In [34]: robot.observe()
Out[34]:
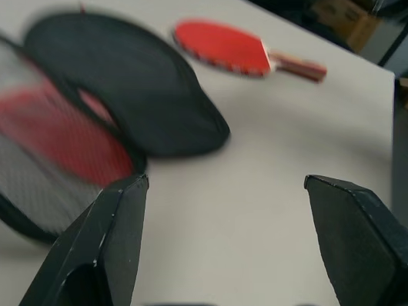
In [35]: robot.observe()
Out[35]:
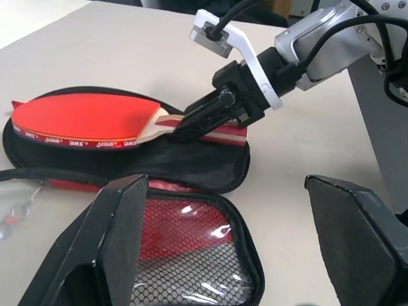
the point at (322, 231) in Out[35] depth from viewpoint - 9.2 centimeters
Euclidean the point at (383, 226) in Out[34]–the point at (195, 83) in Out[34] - 32.2 centimeters
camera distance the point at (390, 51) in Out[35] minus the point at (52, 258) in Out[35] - 18.7 centimeters
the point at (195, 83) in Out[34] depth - 36.8 centimeters
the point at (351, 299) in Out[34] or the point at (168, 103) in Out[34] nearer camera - The point at (351, 299) in Out[34]
